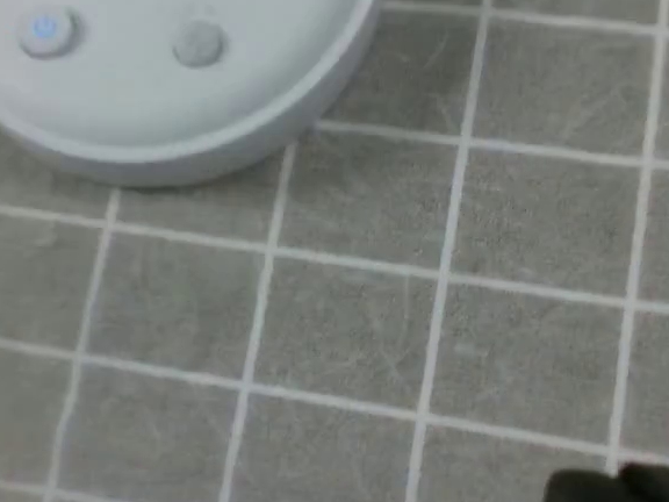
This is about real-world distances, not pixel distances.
Next, the distance between pixel <209, 485> and pixel <156, 177>.
Around 8.7 cm.
I'm trying to tell which is farther from the camera, pixel <660, 487> or pixel <260, 444>.
Pixel <260, 444> is deeper.
What's the camera depth reading for pixel <396, 274>?
Pixel <396, 274> sits about 29.8 cm away.
Along the viewing direction, how far away is pixel <264, 414>?
It's 28.9 cm away.
Estimate the distance between the camera and pixel <156, 177>.
It's 29.2 cm away.
Distance between pixel <264, 414> and pixel <260, 444> please
Approximately 0.8 cm.
Camera-to-pixel <209, 485> range?
Roughly 28.5 cm from the viewpoint.
